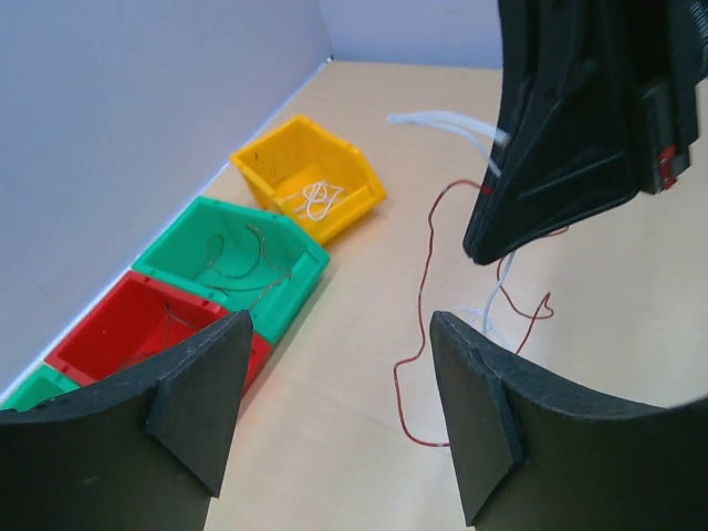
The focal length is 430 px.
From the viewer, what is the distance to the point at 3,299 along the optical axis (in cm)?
48.6

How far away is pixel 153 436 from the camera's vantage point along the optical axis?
3.10 inches

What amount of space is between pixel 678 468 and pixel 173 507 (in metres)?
0.087

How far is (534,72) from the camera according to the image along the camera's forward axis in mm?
192

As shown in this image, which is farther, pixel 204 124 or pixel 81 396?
pixel 204 124

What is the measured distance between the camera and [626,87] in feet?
0.591

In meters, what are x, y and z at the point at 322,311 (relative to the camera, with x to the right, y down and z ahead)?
(-0.038, 0.044, 0.480)

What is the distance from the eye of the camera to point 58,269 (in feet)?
1.735

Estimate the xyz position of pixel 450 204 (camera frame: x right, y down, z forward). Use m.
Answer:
(0.117, -0.084, 0.540)

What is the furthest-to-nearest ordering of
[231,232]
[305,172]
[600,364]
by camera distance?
[305,172], [231,232], [600,364]

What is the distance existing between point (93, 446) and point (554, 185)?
0.206 meters

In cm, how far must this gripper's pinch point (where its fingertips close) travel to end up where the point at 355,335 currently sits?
30.7

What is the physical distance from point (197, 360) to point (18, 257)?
52.2 centimetres

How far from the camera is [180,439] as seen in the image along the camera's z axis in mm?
91

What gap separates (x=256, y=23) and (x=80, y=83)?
1.010ft

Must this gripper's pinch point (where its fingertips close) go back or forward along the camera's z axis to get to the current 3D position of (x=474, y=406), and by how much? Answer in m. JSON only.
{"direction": "back", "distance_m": 0.053}

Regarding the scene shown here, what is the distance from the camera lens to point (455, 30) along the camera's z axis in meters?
0.721

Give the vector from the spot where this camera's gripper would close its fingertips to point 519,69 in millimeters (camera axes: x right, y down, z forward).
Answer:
(80, -109, 47)

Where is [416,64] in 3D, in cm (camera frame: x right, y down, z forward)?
(11.0, -38.5, 80.0)

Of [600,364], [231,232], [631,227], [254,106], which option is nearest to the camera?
[600,364]

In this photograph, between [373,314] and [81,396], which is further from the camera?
[373,314]

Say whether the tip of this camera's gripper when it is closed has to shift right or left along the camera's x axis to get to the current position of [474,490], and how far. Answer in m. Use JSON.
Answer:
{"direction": "right", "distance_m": 0.033}

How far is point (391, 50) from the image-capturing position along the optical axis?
2.642ft

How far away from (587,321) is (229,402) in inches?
14.97

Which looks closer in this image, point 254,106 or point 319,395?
point 319,395

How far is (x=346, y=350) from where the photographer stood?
44.4cm

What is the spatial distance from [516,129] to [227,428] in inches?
6.91
